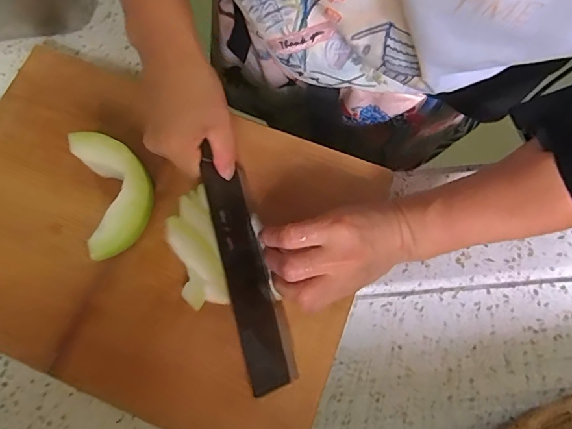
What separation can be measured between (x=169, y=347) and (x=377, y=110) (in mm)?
292

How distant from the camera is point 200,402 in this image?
353 millimetres

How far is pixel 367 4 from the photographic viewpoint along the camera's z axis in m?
0.27

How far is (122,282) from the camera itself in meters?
0.39

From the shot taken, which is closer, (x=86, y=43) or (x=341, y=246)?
(x=341, y=246)

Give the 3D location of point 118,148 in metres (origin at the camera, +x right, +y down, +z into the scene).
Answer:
(-0.144, -0.057, 0.366)

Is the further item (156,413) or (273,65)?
(273,65)

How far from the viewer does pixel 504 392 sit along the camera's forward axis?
1.528 feet

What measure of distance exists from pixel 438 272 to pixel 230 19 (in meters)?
0.36

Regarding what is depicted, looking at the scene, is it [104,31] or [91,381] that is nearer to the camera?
[91,381]

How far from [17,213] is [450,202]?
38.4 centimetres

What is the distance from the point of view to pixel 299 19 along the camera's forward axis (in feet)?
1.04

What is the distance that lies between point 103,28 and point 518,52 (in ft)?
1.39

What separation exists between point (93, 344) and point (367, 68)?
32.8 centimetres

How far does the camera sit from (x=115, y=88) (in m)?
0.45

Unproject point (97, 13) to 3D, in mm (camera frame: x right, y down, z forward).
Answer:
(-215, -229, 471)

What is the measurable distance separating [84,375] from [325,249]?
227 mm

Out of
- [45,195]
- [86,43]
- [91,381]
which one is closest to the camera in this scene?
[91,381]

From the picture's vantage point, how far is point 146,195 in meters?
0.37

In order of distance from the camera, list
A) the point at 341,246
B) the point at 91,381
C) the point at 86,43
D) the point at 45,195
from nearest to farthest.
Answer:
the point at 341,246 → the point at 91,381 → the point at 45,195 → the point at 86,43

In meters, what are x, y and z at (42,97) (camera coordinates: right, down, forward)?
(-0.254, -0.122, 0.437)

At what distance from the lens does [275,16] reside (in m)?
0.31

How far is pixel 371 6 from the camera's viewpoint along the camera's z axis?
10.77 inches
